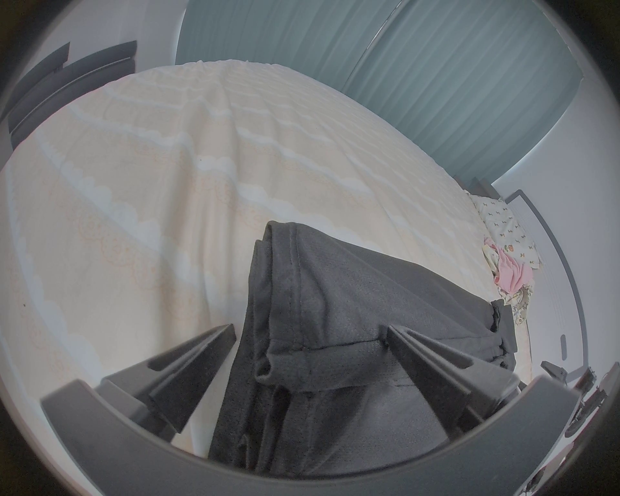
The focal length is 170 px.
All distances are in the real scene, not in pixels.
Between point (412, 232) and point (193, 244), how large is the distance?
222mm

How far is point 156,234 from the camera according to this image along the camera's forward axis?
0.230ft

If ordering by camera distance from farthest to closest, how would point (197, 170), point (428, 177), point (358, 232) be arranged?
point (428, 177) → point (358, 232) → point (197, 170)

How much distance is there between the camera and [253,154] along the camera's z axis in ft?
0.439

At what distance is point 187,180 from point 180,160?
0.084ft

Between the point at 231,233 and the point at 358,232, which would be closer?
the point at 231,233

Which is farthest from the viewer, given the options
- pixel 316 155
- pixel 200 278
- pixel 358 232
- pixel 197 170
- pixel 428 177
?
pixel 428 177

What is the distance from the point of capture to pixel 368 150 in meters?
0.280

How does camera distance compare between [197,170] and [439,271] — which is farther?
[439,271]

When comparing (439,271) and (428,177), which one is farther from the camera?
(428,177)

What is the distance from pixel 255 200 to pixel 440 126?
1.672 metres

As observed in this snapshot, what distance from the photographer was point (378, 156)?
0.940 ft

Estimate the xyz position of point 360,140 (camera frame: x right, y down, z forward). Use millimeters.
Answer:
(102, -215, 293)

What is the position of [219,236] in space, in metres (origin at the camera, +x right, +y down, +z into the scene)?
(-0.050, -0.007, 0.086)

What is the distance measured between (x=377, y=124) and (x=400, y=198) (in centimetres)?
55.1

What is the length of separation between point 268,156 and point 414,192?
0.270m

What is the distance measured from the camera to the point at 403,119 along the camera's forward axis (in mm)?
1014

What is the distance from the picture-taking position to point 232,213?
3.80 inches

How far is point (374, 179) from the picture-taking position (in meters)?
0.216

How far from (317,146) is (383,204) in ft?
0.354

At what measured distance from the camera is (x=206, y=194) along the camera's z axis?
93 mm

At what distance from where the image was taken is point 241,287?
8.4 centimetres

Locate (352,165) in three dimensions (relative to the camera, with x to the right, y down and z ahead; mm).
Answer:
(57, -109, 203)
